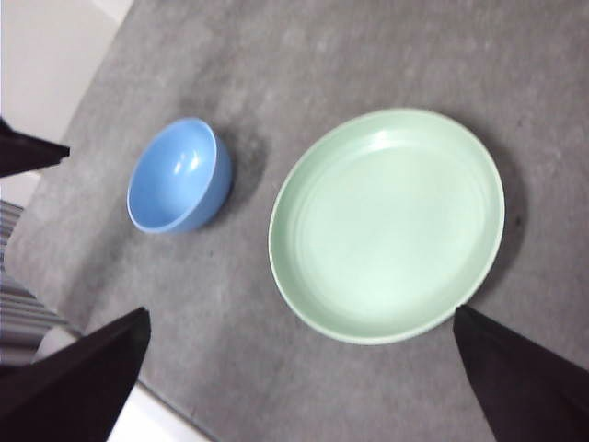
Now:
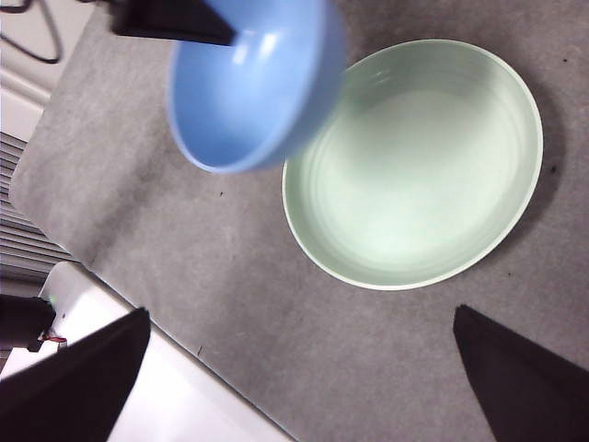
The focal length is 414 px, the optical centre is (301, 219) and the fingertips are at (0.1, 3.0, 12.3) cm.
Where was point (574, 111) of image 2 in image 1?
[532, 168]
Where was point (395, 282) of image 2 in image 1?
[380, 334]
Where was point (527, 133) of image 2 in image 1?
[490, 190]
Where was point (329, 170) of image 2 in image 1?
[314, 228]
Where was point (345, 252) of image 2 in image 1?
[331, 307]
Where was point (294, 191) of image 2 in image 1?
[280, 250]
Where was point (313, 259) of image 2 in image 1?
[300, 315]
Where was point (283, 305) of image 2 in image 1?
[274, 362]
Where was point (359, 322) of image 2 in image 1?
[348, 376]
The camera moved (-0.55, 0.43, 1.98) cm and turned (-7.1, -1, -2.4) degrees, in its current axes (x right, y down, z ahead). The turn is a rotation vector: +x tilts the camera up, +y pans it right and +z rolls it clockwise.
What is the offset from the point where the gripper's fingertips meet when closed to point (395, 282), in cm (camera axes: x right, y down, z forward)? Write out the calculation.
Match in image 1: (380, 334)
Lens distortion: small
Without the rotation = (380, 334) rotated by (7.1, 1, 2.4) degrees = (382, 284)
Parallax in x = 382 - 395 = -13 px
Pixels from centre = 382 - 301 = 81 px
Depth = (focal length × move right - pixels from centre × move ahead) / parallax = (414 × (-0.55) - 81 × 1.98) / (-13) = (-227.7 - 160.38) / (-13) = -388.08 / (-13) = 29.9 cm
Right of the camera = (x - centre x) × depth / focal length = (395 - 301) × 29.9 / 414 = 6.8 cm
Down from the camera = (y - centre y) × depth / focal length = (282 - 219) × 29.9 / 414 = 4.5 cm
From the fingertips = (right, down, depth) - fingertips = (6.8, 4.5, 29.9) - (0.1, 3.0, 12.3) = (6.7, 1.5, 17.6) cm
Would closing now pinch that exact spot? no
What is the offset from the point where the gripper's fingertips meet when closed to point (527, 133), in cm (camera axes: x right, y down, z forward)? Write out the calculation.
Match in image 1: (490, 190)
Lens distortion: small
Without the rotation = (490, 190) rotated by (7.1, 1, 2.4) degrees = (504, 146)
Parallax in x = 504 - 527 = -23 px
Pixels from centre = 504 - 301 = 203 px
Depth = (focal length × move right - pixels from centre × move ahead) / parallax = (414 × (-0.55) - 203 × 1.98) / (-23) = (-227.7 - 401.94) / (-23) = -629.64 / (-23) = 27.4 cm
Right of the camera ≈ 14.8 cm
Down from the camera ≈ -5.7 cm
From the fingertips = (right, down, depth) - fingertips = (14.8, -5.7, 27.4) - (0.1, 3.0, 12.3) = (14.7, -8.7, 15.1) cm
Would closing now pinch that exact spot? no
